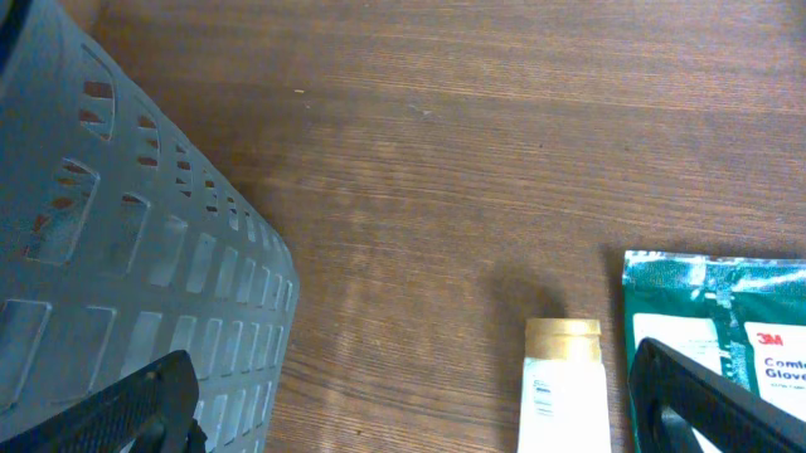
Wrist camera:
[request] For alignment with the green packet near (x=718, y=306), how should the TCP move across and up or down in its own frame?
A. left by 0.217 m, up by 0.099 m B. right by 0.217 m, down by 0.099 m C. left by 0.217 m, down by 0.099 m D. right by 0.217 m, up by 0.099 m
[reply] B
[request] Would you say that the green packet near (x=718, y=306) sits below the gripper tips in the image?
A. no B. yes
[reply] A
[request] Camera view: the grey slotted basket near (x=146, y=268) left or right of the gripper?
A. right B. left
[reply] B
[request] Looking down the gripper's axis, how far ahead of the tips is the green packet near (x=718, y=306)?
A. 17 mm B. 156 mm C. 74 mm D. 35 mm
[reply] B
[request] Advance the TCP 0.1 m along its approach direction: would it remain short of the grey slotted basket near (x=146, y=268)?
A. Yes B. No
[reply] B
